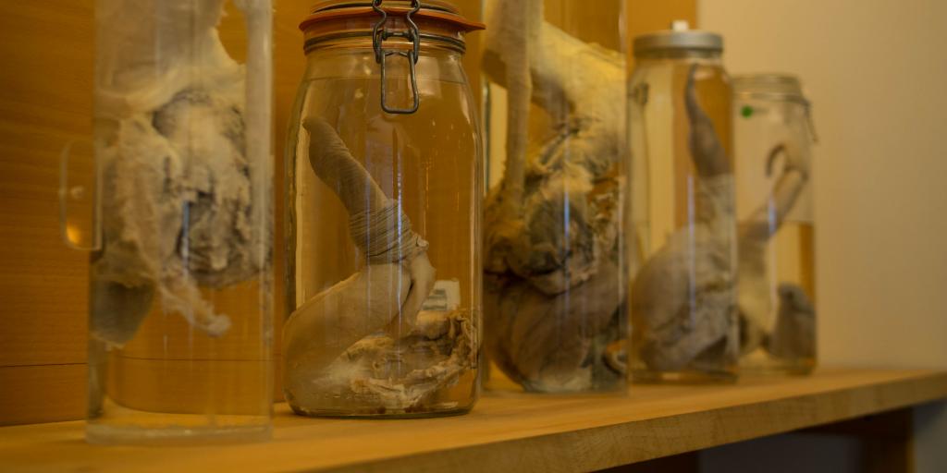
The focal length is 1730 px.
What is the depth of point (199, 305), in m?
0.969
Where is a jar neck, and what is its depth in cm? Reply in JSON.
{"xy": [390, 44], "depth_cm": 111.4}
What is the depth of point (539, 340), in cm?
125.7
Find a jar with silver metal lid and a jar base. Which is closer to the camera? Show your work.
Jar with silver metal lid: at (682, 209), depth: about 146.4 cm
Jar base: at (379, 414), depth: about 108.5 cm
Depths: 108.5 < 146.4
Answer: jar base
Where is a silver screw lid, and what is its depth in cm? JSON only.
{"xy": [678, 40], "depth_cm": 148.7}
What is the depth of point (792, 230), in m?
1.614
